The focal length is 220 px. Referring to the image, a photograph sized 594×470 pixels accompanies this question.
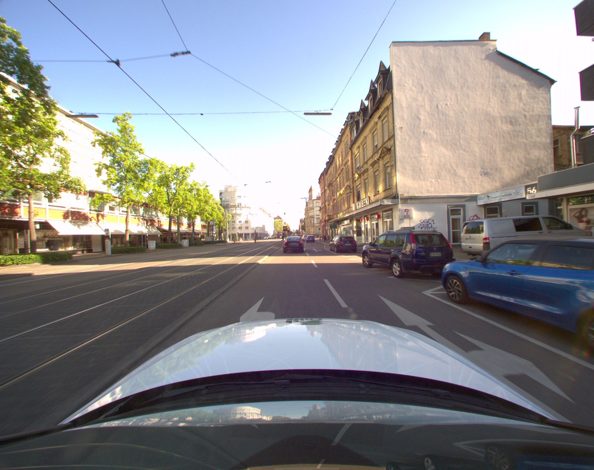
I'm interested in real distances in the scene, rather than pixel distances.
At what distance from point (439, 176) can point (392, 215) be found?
443cm

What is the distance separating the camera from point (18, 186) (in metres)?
17.6

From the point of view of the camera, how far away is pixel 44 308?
16.8ft

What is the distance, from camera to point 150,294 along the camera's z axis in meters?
6.02

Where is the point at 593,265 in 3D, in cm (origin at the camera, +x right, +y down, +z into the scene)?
(375, 41, 285)

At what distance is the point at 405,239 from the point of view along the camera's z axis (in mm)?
7661

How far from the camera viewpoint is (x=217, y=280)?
7.65m

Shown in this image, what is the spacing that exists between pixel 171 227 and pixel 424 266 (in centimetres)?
4082

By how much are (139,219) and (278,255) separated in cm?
3124

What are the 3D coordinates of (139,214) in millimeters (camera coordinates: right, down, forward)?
(-26606, -3202, 36543)

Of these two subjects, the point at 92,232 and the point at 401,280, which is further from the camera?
the point at 92,232

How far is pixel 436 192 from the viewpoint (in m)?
16.8

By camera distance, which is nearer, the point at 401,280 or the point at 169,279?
the point at 401,280

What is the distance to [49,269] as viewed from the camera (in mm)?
14870

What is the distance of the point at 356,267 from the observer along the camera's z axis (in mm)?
10626

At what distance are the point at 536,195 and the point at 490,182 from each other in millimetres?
6404

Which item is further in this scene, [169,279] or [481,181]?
[481,181]

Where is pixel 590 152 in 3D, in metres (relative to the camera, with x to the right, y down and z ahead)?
(12.84, -3.55, 9.86)

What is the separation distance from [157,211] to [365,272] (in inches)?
1539

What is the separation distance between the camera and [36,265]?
55.1 feet

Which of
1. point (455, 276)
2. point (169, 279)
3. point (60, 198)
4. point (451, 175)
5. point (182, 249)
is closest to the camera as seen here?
point (455, 276)

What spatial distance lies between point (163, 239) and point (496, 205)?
52.0 metres

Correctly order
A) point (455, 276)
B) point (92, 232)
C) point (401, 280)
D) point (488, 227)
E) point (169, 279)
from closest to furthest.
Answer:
point (455, 276) < point (401, 280) < point (169, 279) < point (488, 227) < point (92, 232)
